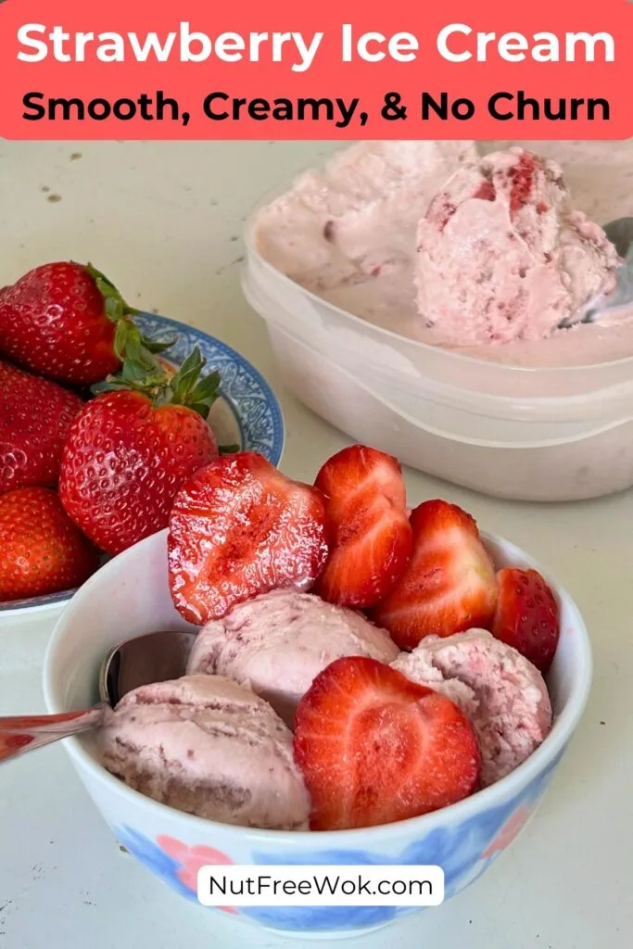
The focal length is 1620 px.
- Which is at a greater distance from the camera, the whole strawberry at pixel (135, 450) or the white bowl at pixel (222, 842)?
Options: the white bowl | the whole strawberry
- the whole strawberry
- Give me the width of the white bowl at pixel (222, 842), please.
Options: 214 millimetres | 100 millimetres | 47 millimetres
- 100 millimetres
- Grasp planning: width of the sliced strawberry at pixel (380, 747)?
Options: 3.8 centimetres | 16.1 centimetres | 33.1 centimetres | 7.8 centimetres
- 3.8 centimetres
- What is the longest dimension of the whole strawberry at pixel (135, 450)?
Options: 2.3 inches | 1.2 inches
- 2.3 inches
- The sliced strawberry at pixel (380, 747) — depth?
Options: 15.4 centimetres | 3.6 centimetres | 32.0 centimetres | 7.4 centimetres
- 32.0 centimetres
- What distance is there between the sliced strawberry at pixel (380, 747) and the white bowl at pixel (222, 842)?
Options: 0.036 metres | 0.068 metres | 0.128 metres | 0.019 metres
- 0.036 metres
